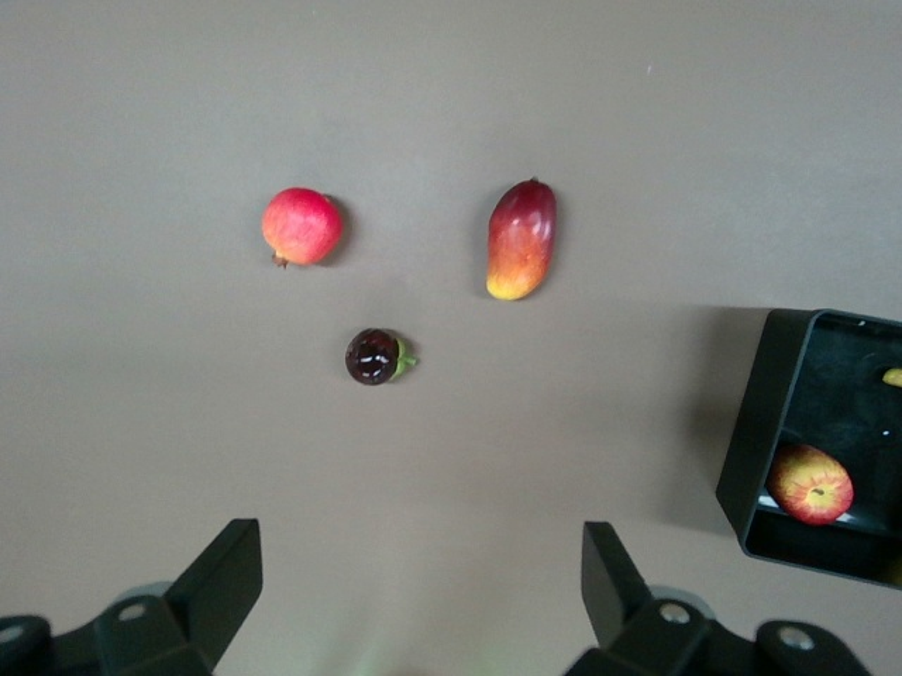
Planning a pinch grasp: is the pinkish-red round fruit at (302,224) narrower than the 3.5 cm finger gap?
No
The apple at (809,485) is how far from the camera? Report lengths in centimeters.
The apple at (809,485) sits about 53.2 cm away.
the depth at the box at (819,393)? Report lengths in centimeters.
The box at (819,393) sits about 57.9 cm away.
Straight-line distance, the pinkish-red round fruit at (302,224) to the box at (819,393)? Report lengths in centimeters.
Around 57.1 cm, point to point.
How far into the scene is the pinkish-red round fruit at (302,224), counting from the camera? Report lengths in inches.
Roughly 21.6 in from the viewpoint.
